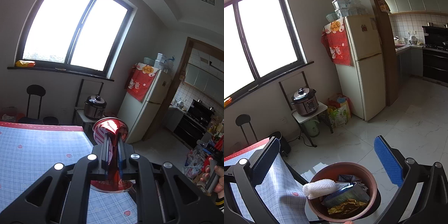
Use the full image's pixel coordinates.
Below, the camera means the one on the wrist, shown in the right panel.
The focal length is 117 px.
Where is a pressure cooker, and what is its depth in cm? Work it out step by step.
Location: (306, 102)
Edge pixels: (302, 87), (307, 116)
Size in pixels = sqrt((307 - 302)**2 + (116 - 87)**2) = 29 px
True size ~ 32.7 cm
Distance = focal length * true size / size in pixels = 117 * 32.7 / 29 = 131.9 cm
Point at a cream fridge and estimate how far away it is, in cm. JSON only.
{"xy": [363, 68], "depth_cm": 121.8}
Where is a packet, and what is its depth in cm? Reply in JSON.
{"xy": [346, 197], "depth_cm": 33.4}
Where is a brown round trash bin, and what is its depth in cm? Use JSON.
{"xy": [372, 182], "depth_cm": 32.6}
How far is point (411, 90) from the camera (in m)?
1.87
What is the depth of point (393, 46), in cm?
135.6
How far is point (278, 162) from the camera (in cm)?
50.2
